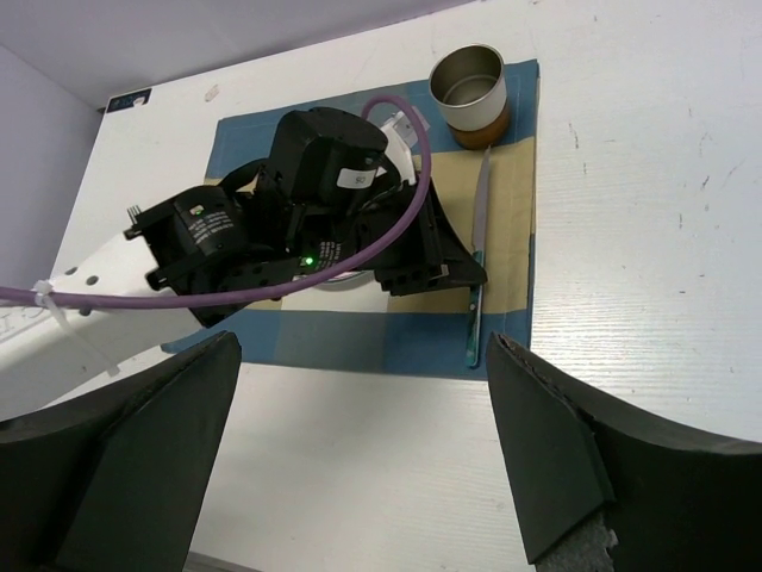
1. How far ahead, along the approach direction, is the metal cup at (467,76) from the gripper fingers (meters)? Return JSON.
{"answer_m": 0.423}
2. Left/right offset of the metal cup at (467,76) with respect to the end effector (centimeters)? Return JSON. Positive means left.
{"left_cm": -9.7}
